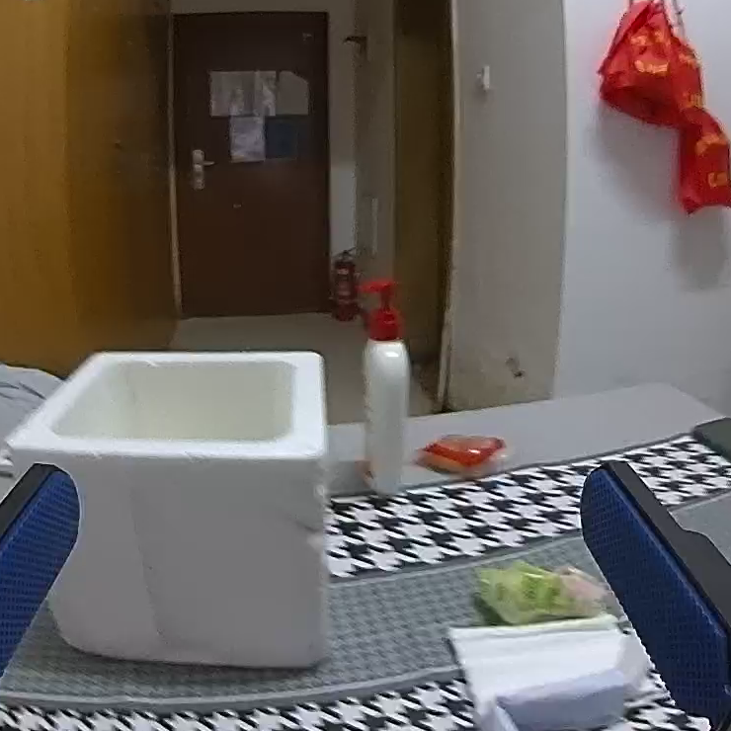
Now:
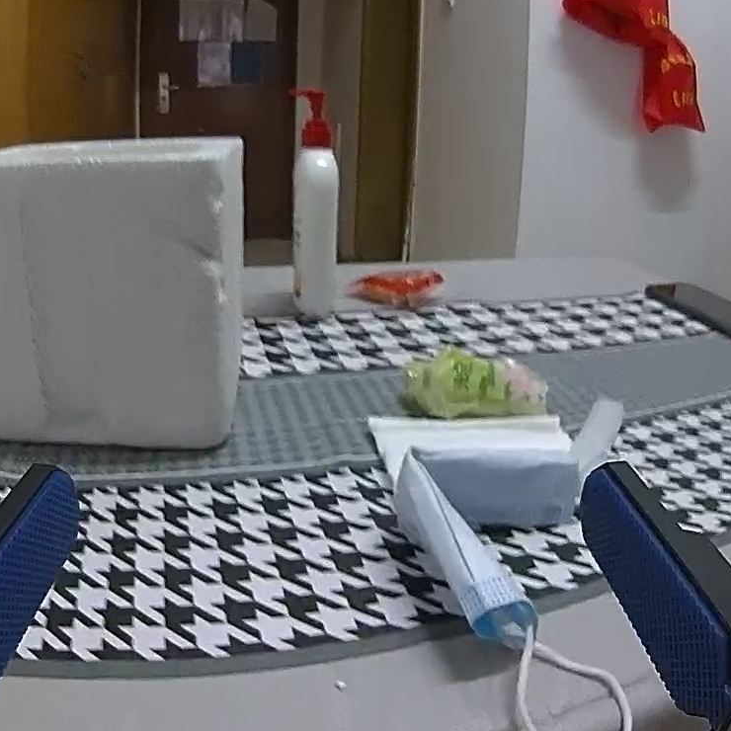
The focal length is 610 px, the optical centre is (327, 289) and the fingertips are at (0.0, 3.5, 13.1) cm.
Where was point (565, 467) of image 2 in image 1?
[619, 688]
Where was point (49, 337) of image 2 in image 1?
[164, 587]
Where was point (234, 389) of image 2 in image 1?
[327, 606]
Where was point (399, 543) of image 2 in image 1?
out of view
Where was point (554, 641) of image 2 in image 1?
out of view
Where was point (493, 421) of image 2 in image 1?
[558, 624]
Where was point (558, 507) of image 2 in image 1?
[610, 714]
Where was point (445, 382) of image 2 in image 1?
[516, 595]
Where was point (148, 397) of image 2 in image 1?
[257, 632]
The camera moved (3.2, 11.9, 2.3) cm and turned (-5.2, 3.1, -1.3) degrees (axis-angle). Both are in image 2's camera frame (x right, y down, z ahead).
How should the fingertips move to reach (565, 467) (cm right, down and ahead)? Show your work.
Same point in image 1: (619, 688)
Lens distortion: too large to triangulate
Depth ≈ 26.4 cm
Right of the camera ≈ 11.2 cm
Down from the camera ≈ 8.4 cm
Offset = (right, down, depth) - fingertips = (11.2, 8.4, 26.4) - (0.0, 3.5, 13.1) = (11.2, 4.9, 13.3) cm
Between the fingers? no
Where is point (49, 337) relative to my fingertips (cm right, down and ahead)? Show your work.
Same point in image 1: (164, 587)
Lens distortion: too large to triangulate
Depth ≈ 30.2 cm
Right of the camera ≈ -14.9 cm
Down from the camera ≈ 2.6 cm
Offset = (right, down, depth) - fingertips = (-14.9, 2.6, 30.2) - (0.0, 3.5, 13.1) = (-14.9, -0.9, 17.1) cm
Between the fingers? no
